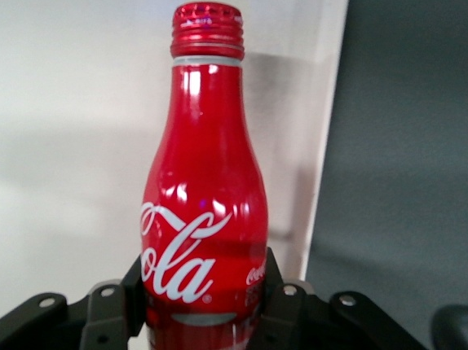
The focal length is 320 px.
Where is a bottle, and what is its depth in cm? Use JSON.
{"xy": [204, 207], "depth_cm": 10.1}
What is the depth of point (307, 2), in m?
0.168
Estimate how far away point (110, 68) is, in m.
0.179
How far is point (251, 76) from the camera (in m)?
0.174
